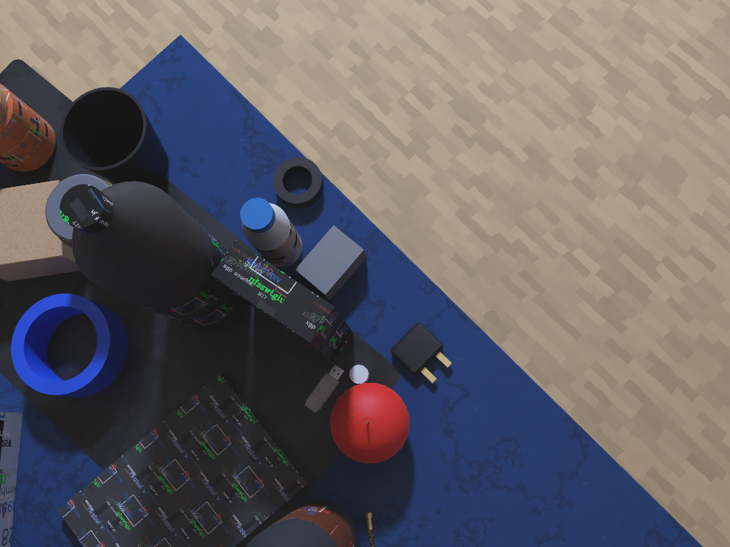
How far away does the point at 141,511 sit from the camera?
0.731 metres

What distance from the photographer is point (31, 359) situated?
0.751 meters

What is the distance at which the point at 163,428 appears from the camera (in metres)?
0.746

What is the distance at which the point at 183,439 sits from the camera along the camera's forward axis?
2.437 ft

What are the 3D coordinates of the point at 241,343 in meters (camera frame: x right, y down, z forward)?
(-0.130, 0.073, 0.776)

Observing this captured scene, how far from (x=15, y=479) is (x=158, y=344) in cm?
19.9

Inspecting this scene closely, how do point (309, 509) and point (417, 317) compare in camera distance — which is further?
point (417, 317)

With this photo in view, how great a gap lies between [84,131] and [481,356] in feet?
1.544

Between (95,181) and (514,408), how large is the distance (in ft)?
1.512

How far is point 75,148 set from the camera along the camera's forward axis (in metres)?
0.742

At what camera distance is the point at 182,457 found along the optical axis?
0.739 metres

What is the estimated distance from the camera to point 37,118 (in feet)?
2.622

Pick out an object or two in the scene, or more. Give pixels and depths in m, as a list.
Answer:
- bottle (150, 253): 0.536 m
- cup (113, 137): 0.802 m

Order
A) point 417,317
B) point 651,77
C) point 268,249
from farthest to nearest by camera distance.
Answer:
point 651,77 → point 417,317 → point 268,249

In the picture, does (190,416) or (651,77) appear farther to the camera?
(651,77)

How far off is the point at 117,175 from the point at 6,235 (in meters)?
0.131

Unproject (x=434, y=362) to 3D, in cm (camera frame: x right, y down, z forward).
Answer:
(7.2, 9.1, 75.7)

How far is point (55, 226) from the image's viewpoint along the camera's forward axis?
67.5 cm
